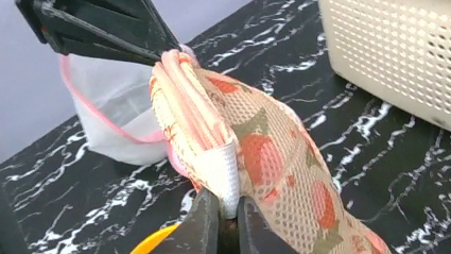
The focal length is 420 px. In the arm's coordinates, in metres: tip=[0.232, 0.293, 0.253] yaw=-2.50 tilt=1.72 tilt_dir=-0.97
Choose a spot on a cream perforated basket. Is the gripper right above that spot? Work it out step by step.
Cream perforated basket: pixel (450, 32)
Where the gripper would land: (229, 205)
Gap right in the picture ~ 0.168 m
Gap up in the picture ~ 0.237 m
Picture right, in the arm's axes = (cos(yaw), sin(yaw)) = (cos(-2.50), sin(-2.50)) = (-0.801, -0.598)
Picture up, in the arm's axes = (-sin(yaw), cos(yaw)) = (0.598, -0.801)
Move = gap right * picture right + gap up * picture up = 0.168 * (-0.801, -0.598) + 0.237 * (0.598, -0.801) = (0.007, -0.290) m
New position = tip + move = (0.232, 0.293) + (0.007, -0.290) = (0.239, 0.003) m
Length of the move = sqrt(0.007**2 + (-0.290)**2) = 0.290 m
Lined up (within 0.02 m)? 0.290 >= 0.02, so no
